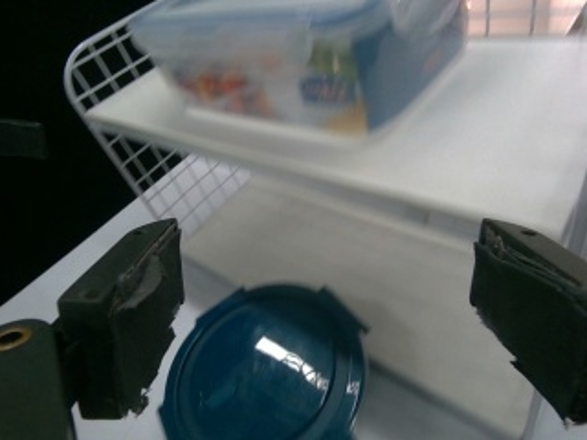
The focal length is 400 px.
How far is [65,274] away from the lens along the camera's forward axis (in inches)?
21.44

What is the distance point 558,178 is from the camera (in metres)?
0.155

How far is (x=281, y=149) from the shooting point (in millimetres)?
223

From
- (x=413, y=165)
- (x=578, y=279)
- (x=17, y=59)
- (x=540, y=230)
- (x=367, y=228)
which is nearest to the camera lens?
(x=578, y=279)

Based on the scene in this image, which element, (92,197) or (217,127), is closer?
(217,127)

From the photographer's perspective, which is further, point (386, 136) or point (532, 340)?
point (386, 136)

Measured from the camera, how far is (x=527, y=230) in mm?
90

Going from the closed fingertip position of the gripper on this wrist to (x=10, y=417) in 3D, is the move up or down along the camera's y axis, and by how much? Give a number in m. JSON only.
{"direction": "down", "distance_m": 0.019}

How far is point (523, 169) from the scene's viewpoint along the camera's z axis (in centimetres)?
16.2

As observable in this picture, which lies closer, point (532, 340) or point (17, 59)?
point (532, 340)

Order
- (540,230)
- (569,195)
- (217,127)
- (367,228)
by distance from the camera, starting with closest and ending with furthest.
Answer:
(540,230) < (569,195) < (217,127) < (367,228)

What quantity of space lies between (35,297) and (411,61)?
1.804 feet

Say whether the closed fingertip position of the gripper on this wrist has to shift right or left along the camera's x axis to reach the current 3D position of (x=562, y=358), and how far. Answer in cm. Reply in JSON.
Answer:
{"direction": "right", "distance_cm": 4.0}

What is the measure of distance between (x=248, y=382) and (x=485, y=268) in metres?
0.221

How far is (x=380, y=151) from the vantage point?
19.5cm

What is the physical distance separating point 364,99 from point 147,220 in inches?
18.56

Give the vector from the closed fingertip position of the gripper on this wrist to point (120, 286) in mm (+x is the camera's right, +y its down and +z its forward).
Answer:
(-40, 6, -40)

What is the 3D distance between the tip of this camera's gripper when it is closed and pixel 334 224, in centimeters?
32.7

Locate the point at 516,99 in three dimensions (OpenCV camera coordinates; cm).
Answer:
(11.1, -6.0, 19.8)

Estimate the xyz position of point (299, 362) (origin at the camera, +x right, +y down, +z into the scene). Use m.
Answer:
(0.004, 0.098, 0.274)

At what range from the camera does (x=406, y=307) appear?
1.114 feet

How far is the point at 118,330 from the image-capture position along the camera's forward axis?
2.76 inches

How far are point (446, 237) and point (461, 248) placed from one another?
0.060ft

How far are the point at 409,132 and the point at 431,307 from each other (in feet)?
0.607

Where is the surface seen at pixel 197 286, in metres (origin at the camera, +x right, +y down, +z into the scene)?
(-0.109, 0.076, 0.454)

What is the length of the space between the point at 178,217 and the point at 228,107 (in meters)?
0.335

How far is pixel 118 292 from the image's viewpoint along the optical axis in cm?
7.2
